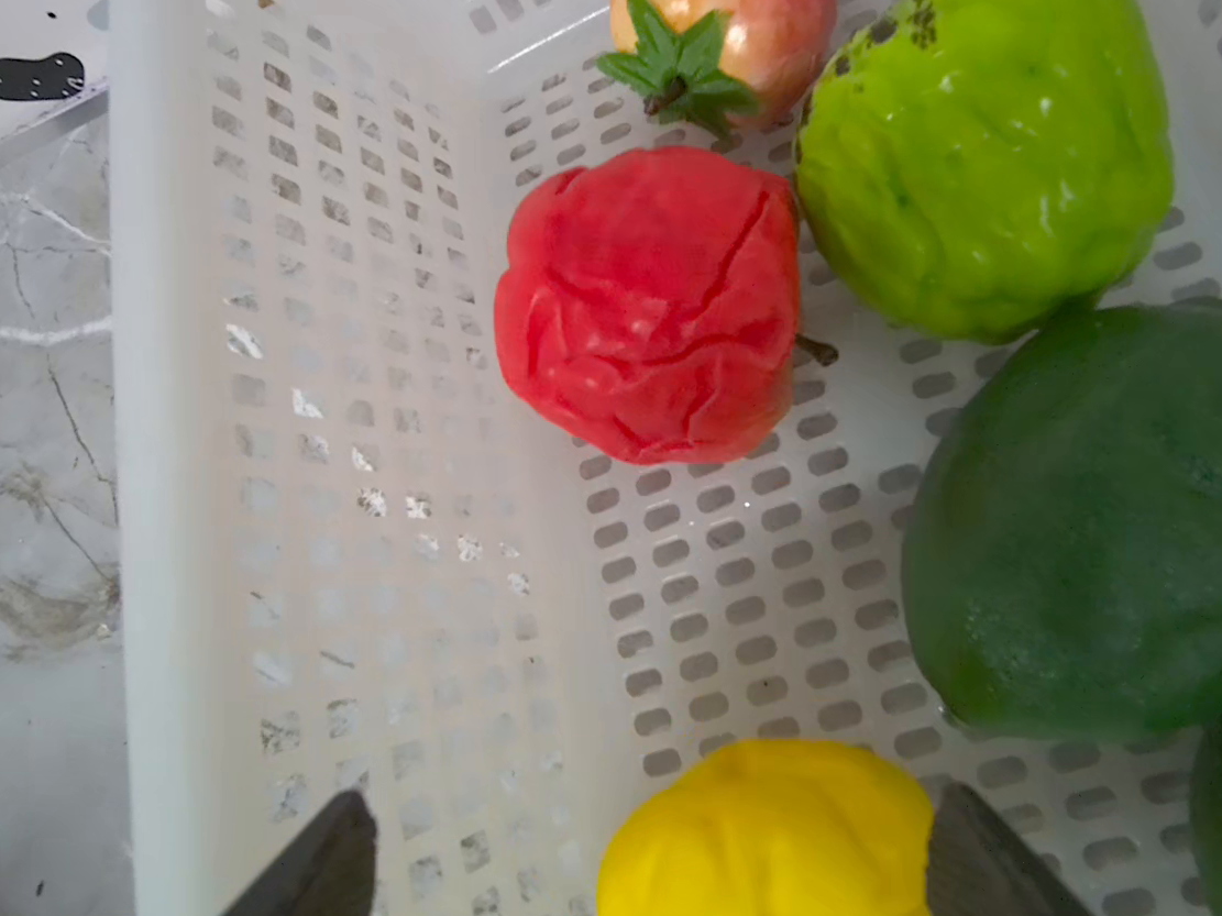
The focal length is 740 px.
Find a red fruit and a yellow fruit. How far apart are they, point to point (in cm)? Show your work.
Red fruit: at (650, 285), depth ≈ 13.4 cm
Yellow fruit: at (760, 894), depth ≈ 12.2 cm
Offset in the image plane ≈ 9.8 cm
Depth offset = 13.4 - 12.2 = 1.2 cm
Straight-line distance = √(offset in the image plane² + depth offset²) = √(9.8² + 1.2²) = 9.9 cm
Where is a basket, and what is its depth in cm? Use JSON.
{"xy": [444, 615], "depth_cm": 16.9}
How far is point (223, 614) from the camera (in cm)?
12.8
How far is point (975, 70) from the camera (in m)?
0.14
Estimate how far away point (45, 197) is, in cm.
32.8
